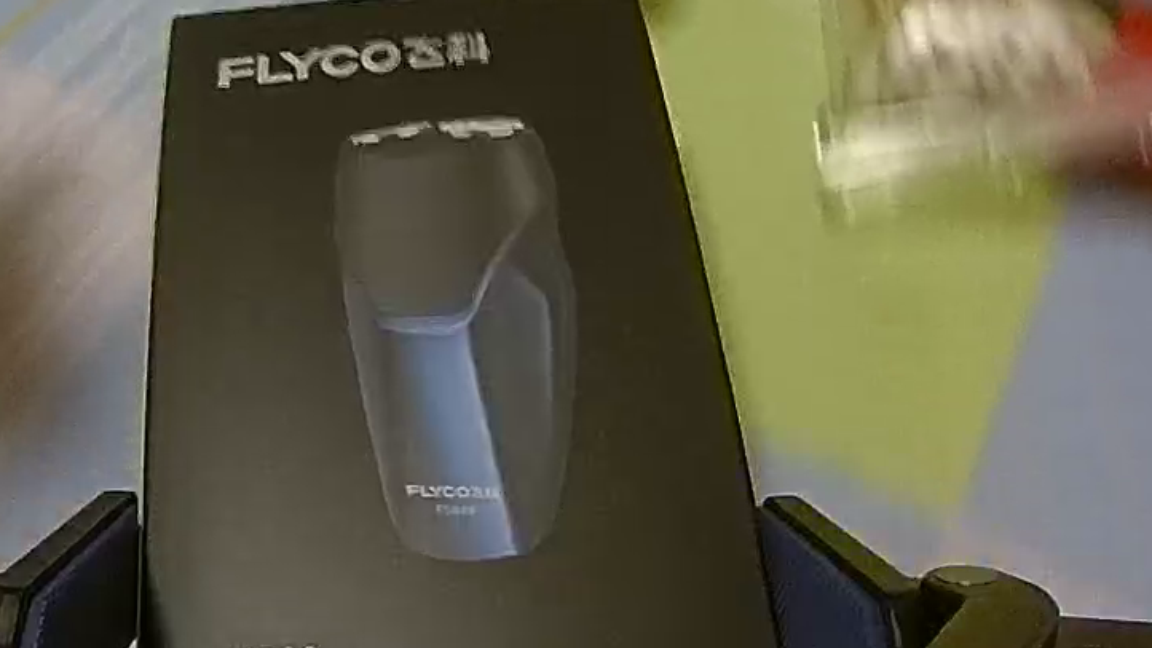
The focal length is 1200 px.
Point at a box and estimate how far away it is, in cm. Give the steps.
Position in the image: (450, 511)
Opposite edges: (147, 408), (725, 375)
Size in the image = √((725 - 147)² + (408 - 375)²) = 579 px
Real size ≈ 6.5 cm
Distance = focal length × real size / size in the image = 1200 × 6.5 / 579 = 13.5 cm
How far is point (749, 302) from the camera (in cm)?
21.2
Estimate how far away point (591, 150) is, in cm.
15.0
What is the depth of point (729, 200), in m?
0.224
